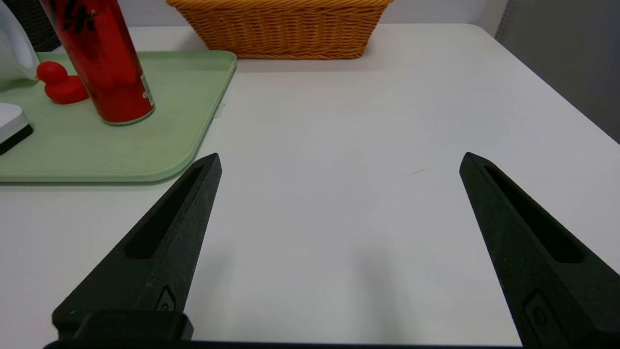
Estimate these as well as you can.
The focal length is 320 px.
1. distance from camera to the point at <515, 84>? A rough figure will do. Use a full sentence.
The picture puts the point at <515, 84> at a depth of 389 mm.
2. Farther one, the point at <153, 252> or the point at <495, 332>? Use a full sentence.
In this photo, of the point at <153, 252> and the point at <495, 332>, the more distant one is the point at <495, 332>.
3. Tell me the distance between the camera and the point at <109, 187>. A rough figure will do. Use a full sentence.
In this image, the depth of the point at <109, 187> is roughly 263 mm.
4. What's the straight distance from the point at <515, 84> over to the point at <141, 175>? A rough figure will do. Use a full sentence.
From the point at <515, 84> to the point at <141, 175> it is 432 mm.
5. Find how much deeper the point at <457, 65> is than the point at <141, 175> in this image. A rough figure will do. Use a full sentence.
The depth of the point at <457, 65> minus the depth of the point at <141, 175> comes out to 170 mm.
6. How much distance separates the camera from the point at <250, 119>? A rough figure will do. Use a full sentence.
The point at <250, 119> has a depth from the camera of 338 mm.
